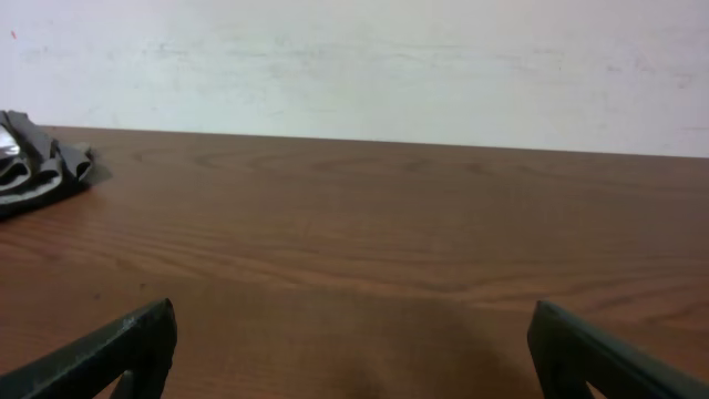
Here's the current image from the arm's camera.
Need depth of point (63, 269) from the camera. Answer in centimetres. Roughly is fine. ~36 centimetres
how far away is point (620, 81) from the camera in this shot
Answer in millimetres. ~519 millimetres
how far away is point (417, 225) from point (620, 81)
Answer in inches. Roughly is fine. ~15 inches
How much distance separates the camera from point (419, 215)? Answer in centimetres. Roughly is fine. ~43 centimetres
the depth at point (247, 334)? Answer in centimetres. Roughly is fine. ~29 centimetres
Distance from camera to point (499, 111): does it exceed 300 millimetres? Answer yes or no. Yes
